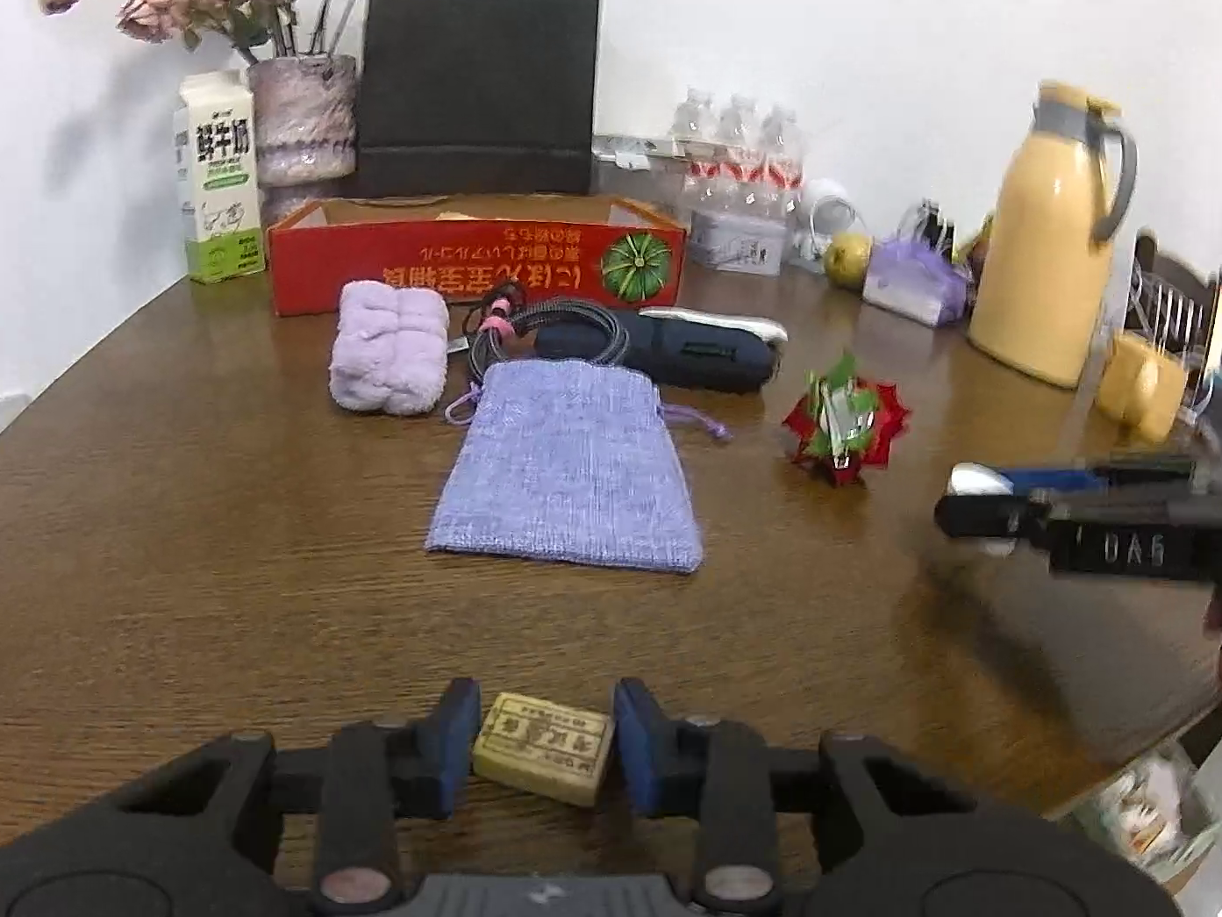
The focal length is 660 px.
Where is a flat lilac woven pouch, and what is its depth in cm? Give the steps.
Pixel: (570, 467)
Edges: (460, 450), (683, 472)
Size in the image = √((683 - 460)² + (472 - 450)²) = 224 px
Actual size ≈ 9.6 cm
Depth = focal length · actual size / size in the image = 660 · 9.6 / 224 = 28.3 cm
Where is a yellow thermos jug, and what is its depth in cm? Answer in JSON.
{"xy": [1053, 230], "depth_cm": 43.5}
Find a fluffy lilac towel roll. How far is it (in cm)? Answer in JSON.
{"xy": [390, 357], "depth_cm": 30.0}
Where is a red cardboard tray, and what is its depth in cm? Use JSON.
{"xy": [465, 256], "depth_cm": 46.2}
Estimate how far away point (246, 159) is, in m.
0.546
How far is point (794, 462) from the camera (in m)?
0.301
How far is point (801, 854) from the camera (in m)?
0.136
